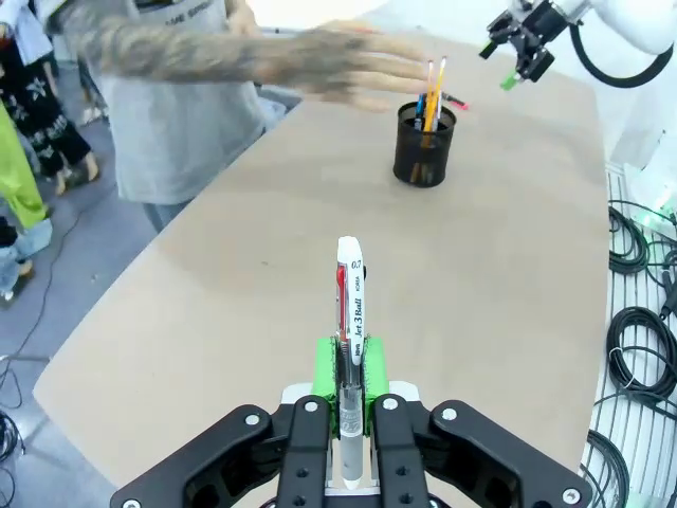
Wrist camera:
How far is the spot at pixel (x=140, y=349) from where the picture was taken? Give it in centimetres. 39.6
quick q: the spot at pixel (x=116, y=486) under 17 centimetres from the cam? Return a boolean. false
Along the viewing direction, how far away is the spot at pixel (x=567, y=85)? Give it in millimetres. 766
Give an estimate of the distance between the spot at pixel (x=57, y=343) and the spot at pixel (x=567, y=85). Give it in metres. 1.911
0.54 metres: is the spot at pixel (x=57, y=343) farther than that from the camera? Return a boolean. true
